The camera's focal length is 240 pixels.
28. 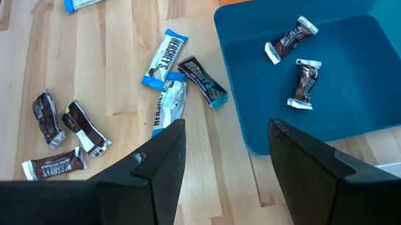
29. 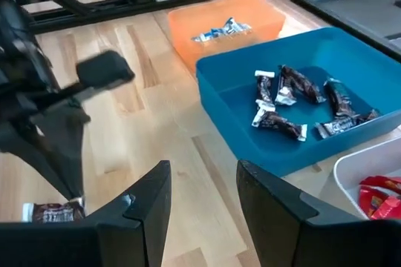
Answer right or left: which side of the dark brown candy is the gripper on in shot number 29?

Left.

